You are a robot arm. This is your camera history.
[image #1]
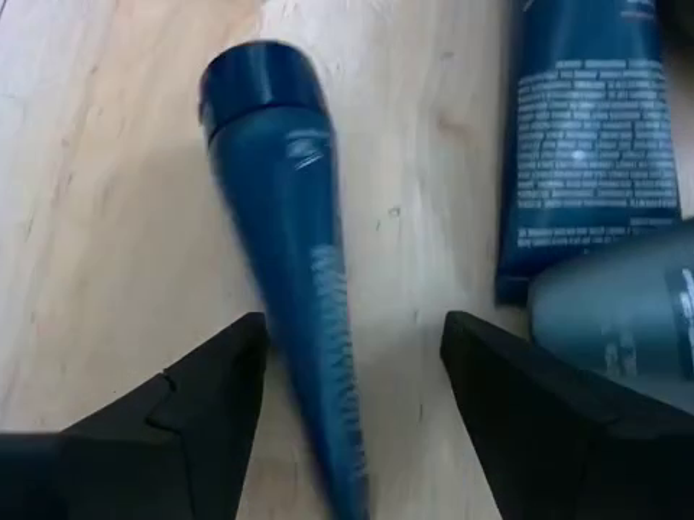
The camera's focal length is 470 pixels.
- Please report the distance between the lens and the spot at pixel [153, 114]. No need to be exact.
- Around 12 centimeters.
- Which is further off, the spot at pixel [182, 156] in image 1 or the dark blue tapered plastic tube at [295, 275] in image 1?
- Probably the spot at pixel [182, 156] in image 1.
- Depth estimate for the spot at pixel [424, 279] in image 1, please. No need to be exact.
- Roughly 12 centimeters.
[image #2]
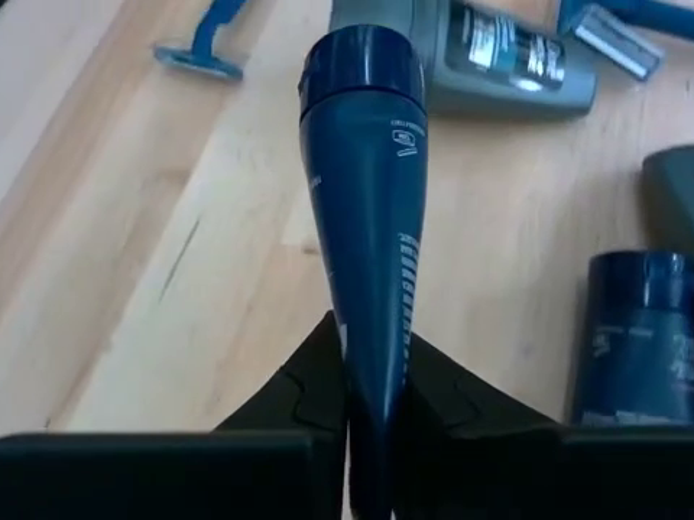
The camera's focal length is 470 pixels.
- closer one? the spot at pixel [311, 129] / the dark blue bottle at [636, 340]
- It's the spot at pixel [311, 129].
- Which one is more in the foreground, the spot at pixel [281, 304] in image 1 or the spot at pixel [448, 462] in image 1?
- The spot at pixel [281, 304] in image 1 is closest.
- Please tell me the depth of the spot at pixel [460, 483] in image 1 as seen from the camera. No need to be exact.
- The spot at pixel [460, 483] in image 1 sits about 11 centimeters away.
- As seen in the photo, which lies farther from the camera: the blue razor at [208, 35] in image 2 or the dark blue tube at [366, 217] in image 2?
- That's the blue razor.
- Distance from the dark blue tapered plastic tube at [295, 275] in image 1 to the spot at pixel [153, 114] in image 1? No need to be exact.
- My estimate is 7 centimeters.
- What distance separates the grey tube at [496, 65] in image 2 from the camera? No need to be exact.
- About 18 centimeters from the camera.
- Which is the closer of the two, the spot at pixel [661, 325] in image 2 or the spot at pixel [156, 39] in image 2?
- The spot at pixel [661, 325] in image 2, it seems.
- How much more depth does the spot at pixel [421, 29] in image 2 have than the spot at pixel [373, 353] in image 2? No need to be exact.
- 9 centimeters, approximately.
